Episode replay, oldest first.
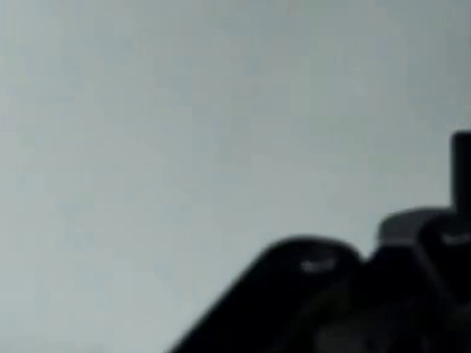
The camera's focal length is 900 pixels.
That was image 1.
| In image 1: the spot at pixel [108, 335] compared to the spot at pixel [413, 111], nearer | the spot at pixel [108, 335] |
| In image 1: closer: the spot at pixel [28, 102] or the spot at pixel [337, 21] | the spot at pixel [28, 102] |
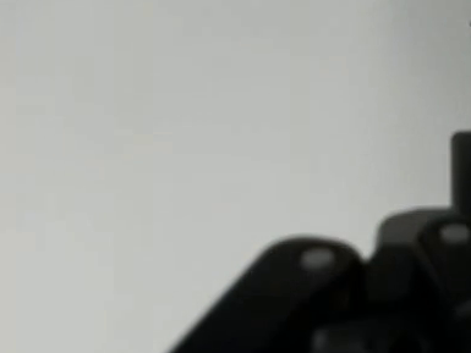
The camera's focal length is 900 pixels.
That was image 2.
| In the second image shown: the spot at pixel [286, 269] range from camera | 11.8 cm |
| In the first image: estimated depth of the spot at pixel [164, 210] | 46.3 cm |
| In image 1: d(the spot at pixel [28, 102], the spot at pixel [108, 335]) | 14.6 cm |
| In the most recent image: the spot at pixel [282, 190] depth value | 28.6 cm |
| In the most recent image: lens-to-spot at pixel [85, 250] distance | 30.8 cm |
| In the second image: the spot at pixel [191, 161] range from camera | 30.0 cm |
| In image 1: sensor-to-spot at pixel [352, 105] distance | 53.6 cm |
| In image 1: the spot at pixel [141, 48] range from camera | 54.6 cm |
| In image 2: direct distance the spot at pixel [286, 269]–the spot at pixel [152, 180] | 19.0 cm |
